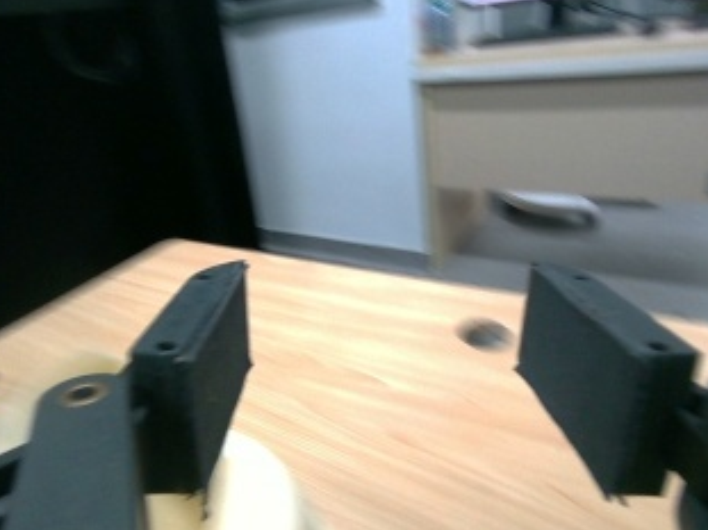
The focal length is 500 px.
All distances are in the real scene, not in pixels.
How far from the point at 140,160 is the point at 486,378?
4.925ft

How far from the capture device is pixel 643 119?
4.139 feet

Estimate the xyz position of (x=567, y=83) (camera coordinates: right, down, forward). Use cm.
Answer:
(56.4, -48.1, 131.4)

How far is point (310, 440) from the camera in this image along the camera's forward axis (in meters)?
0.40

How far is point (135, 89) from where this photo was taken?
1.56m

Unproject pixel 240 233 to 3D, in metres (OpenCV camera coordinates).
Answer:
(-0.444, -0.123, 1.910)

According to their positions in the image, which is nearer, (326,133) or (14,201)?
(14,201)

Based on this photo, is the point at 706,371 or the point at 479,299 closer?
the point at 706,371

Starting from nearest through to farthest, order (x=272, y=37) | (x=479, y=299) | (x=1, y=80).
(x=479, y=299) → (x=1, y=80) → (x=272, y=37)

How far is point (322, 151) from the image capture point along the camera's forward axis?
1.83 metres

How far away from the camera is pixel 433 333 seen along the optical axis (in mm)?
504

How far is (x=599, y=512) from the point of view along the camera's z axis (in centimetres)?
31.4

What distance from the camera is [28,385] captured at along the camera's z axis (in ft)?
1.69

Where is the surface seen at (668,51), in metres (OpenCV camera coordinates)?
(0.733, -0.500, 1.165)

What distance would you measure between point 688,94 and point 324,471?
1.28 meters

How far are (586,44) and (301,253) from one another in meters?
1.23

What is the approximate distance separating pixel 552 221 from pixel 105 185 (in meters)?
1.66

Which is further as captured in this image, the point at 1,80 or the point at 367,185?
the point at 367,185

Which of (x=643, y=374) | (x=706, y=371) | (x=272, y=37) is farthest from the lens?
(x=272, y=37)

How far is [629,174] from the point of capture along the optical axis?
4.392ft

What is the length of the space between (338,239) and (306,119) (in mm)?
485

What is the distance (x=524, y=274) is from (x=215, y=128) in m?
1.18

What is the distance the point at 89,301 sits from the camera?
2.200ft
